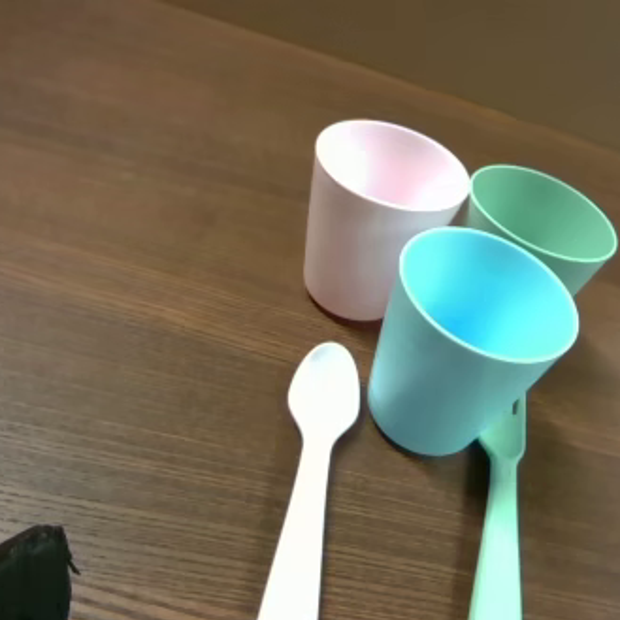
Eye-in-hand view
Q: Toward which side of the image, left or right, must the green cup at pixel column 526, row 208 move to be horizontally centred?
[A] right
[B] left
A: B
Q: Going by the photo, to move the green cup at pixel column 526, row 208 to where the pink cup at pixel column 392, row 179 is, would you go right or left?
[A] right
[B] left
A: B
